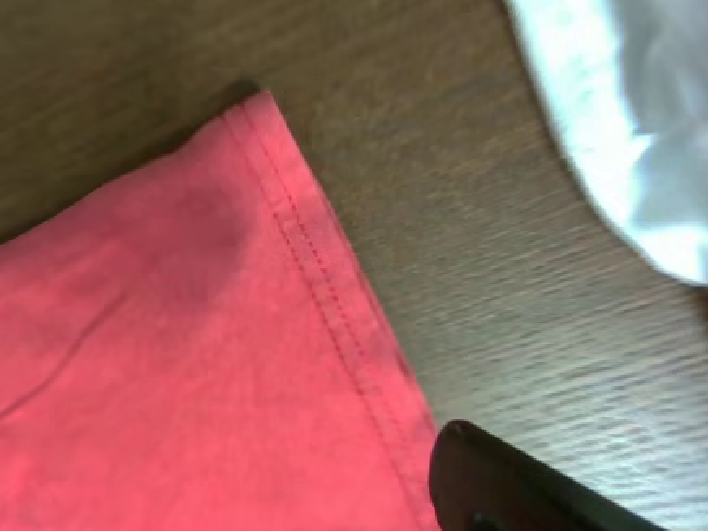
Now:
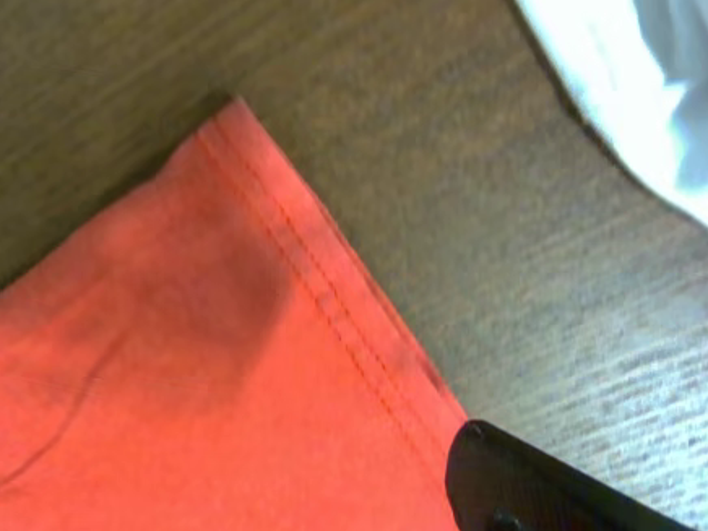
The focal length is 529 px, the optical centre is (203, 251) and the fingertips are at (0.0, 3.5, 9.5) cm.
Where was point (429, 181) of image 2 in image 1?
[424, 189]
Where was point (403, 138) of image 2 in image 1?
[406, 148]
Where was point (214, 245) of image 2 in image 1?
[224, 219]
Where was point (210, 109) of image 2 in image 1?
[237, 96]
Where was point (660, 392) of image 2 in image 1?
[593, 401]
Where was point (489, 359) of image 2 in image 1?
[453, 356]
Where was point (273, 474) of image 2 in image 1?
[246, 441]
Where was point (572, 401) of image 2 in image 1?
[519, 402]
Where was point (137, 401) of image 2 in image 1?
[128, 359]
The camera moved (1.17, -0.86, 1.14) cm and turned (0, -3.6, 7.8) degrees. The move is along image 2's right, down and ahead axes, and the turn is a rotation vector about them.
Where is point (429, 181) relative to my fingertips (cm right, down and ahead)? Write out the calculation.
Same point in image 1: (424, 189)
Lens distortion: small
Corrected for the turn = (424, 189) rotated by (0, 3.6, -7.8) degrees = (453, 155)
Parallax in y = 155 − 181 = -26 px
Pixels from centre = 155 − 251 = -96 px
Depth = (focal length × move down − pixels from centre × move ahead) / parallax = (529 × (-0.86) − (-96) × 1.14) / (-26) = (-454.94 − (-109.44)) / (-26) = -345.5 / (-26) = 13.3 cm
Right of the camera = (x − centre x) × depth / focal length = (429 − 203) × 13.3 / 529 = 5.7 cm
Down from the camera = (y − centre y) × depth / focal length = (181 − 251) × 13.3 / 529 = -1.8 cm
From the fingertips = (right, down, depth) − fingertips = (5.7, -1.8, 13.3) − (0.0, 3.5, 9.5) = (5.7, -5.3, 3.8) cm
Between the fingers? no
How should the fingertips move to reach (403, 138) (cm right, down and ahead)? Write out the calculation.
Same point in image 1: (406, 148)
Lens distortion: small
Corrected for the turn = (406, 148) rotated by (0, 3.6, -7.8) degrees = (429, 116)
Parallax in x = 429 − 403 = 26 px
Pixels from centre = 429 − 203 = 226 px
Depth = (focal length × move right − pixels from centre × move ahead) / parallax = (529 × 1.17 − 226 × 1.14) / 26 = (618.93 − 257.64) / 26 = 361.29 / 26 = 13.9 cm
Right of the camera = (x − centre x) × depth / focal length = (403 − 203) × 13.9 / 529 = 5.3 cm
Down from the camera = (y − centre y) × depth / focal length = (138 − 251) × 13.9 / 529 = -3.0 cm
From the fingertips = (right, down, depth) − fingertips = (5.3, -3.0, 13.9) − (0.0, 3.5, 9.5) = (5.3, -6.5, 4.4) cm
Between the fingers? no
